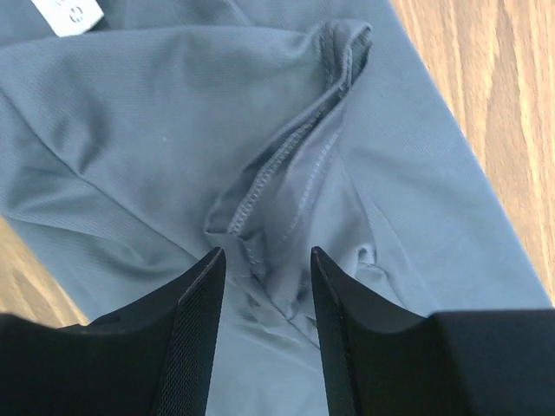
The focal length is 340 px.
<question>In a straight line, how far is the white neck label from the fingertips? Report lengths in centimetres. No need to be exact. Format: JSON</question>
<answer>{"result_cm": 13}</answer>
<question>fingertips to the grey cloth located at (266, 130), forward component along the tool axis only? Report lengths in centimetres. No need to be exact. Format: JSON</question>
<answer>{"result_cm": 6}</answer>
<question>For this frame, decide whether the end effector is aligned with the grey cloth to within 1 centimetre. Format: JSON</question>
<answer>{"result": false}</answer>
